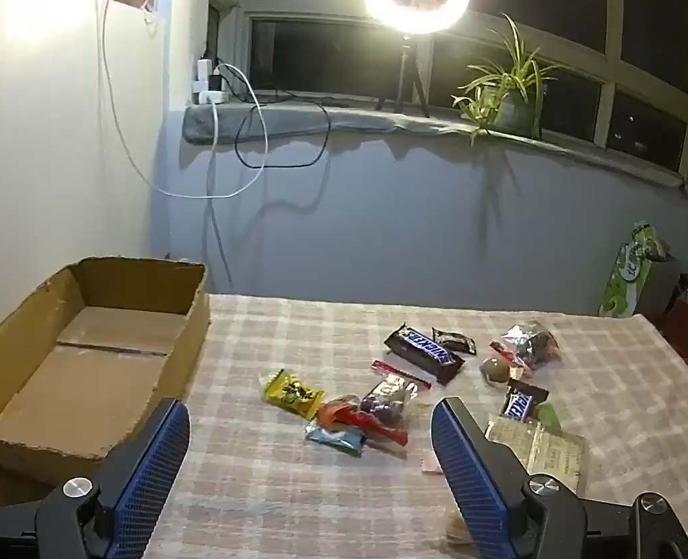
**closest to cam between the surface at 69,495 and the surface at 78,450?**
surface at 69,495

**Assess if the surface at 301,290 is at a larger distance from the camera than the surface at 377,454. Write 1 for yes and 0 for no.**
1

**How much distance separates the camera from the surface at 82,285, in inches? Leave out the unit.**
15.8

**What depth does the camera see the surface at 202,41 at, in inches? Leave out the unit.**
35.0

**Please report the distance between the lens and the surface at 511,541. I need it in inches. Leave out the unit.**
2.5

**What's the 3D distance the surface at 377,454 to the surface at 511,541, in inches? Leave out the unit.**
9.7

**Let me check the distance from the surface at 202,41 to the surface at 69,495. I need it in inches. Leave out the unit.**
43.3

